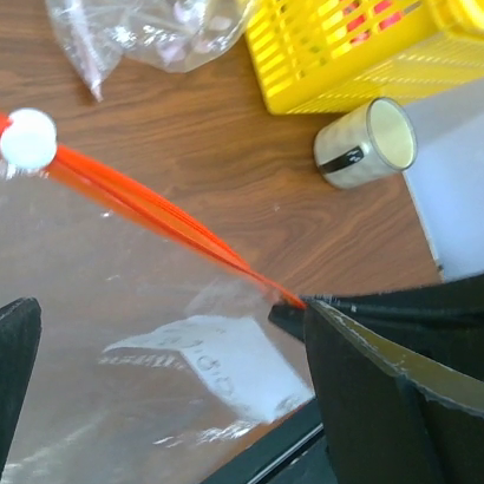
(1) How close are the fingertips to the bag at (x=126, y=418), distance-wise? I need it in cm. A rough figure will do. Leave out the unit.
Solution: 26
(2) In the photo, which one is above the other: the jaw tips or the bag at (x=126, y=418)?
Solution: the jaw tips
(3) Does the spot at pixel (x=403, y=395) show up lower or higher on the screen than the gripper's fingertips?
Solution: lower
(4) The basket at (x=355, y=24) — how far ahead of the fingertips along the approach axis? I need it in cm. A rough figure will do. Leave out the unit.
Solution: 33
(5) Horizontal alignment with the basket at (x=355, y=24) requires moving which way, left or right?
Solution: right
